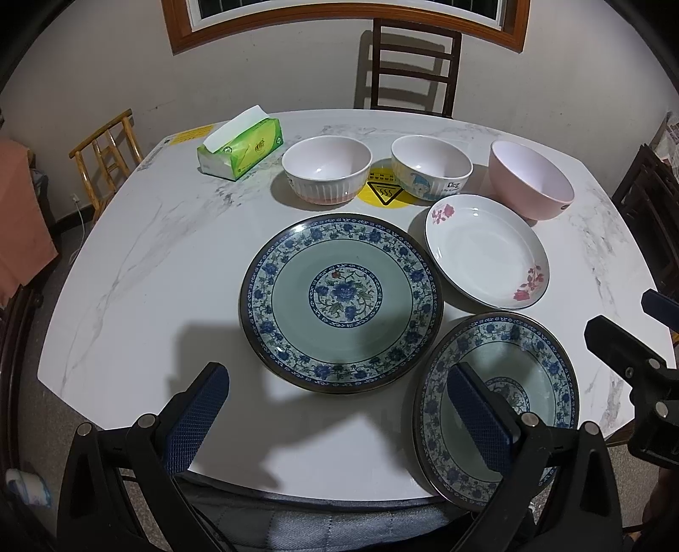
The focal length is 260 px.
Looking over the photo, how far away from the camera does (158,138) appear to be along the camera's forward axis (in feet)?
3.14

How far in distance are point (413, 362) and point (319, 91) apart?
114.9 centimetres

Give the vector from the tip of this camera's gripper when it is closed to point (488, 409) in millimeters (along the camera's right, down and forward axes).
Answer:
(49, 4, -62)

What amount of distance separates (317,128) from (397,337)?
0.46 metres

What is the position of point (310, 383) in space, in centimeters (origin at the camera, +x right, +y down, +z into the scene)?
(-2.3, 7.7, 20.4)

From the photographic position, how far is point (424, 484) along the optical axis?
170 mm

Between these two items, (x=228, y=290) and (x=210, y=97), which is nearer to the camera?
(x=228, y=290)

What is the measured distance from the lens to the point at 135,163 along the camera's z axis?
3.262ft

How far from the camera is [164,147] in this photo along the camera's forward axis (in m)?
0.51

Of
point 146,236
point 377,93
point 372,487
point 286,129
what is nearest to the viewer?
point 372,487

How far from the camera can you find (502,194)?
0.30 metres

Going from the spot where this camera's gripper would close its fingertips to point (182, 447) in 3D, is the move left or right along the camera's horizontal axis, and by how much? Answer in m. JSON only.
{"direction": "left", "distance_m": 0.049}

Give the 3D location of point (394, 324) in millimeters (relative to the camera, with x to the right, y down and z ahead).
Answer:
(54, 33, 241)

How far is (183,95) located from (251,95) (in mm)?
349

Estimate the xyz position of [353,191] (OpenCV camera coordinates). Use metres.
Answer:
(0.019, -0.119, 0.301)

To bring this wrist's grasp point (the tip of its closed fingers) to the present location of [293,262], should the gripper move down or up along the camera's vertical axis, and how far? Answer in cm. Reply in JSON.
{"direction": "up", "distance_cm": 6.4}

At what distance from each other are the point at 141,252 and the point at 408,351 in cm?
39.3

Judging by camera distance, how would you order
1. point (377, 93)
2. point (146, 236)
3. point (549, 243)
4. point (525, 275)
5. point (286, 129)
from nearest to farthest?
point (525, 275)
point (549, 243)
point (146, 236)
point (286, 129)
point (377, 93)

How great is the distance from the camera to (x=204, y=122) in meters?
0.95

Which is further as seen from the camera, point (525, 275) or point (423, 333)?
point (525, 275)

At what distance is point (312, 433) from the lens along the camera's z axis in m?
0.20

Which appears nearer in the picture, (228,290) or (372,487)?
(372,487)

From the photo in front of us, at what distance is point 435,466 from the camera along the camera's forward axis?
16.5 centimetres

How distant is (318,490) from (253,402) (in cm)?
9.9

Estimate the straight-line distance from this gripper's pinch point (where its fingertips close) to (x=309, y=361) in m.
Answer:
0.10

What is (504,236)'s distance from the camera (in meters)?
0.29

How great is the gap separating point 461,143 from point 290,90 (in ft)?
2.76
